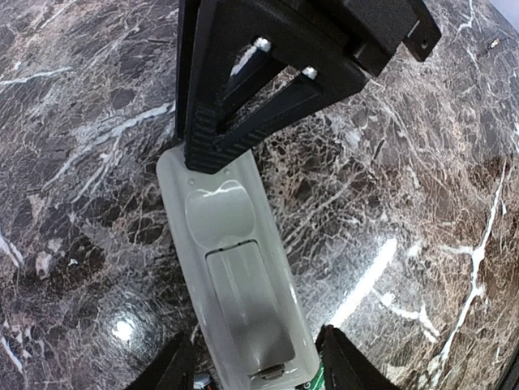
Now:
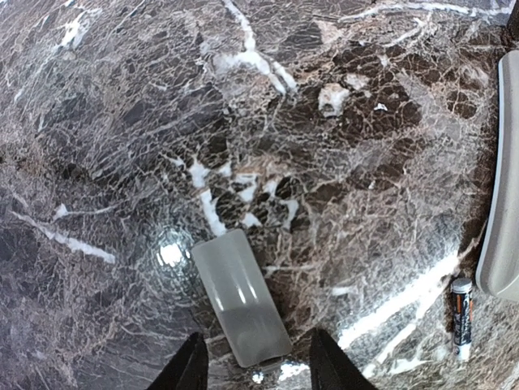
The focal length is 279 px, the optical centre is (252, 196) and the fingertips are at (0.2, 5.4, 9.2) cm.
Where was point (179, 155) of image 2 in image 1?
out of view
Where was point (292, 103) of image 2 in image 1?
[23, 274]
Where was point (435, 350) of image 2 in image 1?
out of view
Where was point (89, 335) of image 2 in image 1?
out of view
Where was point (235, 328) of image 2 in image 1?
out of view
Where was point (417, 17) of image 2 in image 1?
[103, 152]
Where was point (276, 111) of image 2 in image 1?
[17, 281]
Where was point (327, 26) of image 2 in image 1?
[35, 199]
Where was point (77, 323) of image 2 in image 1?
out of view
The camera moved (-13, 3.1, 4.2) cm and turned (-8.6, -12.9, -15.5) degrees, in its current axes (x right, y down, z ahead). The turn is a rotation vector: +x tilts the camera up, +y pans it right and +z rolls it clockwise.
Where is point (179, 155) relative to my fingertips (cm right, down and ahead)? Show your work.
In image 1: out of view, so can't triangulate
Depth by eye ≈ 11.8 cm
Right of the camera = (x - centre x) × depth / focal length = (179 - 252) × 11.8 / 279 = -3.1 cm
Down from the camera = (y - centre y) × depth / focal length = (155 - 196) × 11.8 / 279 = -1.7 cm
Offset = (right, down, depth) - fingertips = (-3.1, -1.7, 11.8) - (0.2, 5.4, 9.2) = (-3.3, -7.1, 2.6) cm
Would closing now pinch that exact spot? no
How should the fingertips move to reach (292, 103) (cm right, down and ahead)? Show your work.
In image 1: (23, 274)
Lens distortion: too large to triangulate
Depth by eye ≈ 11.4 cm
Right of the camera = (x - centre x) × depth / focal length = (292 - 252) × 11.4 / 279 = 1.6 cm
Down from the camera = (y - centre y) × depth / focal length = (103 - 196) × 11.4 / 279 = -3.8 cm
Offset = (right, down, depth) - fingertips = (1.6, -3.8, 11.4) - (0.2, 5.4, 9.2) = (1.4, -9.2, 2.2) cm
Would closing now pinch that exact spot? no
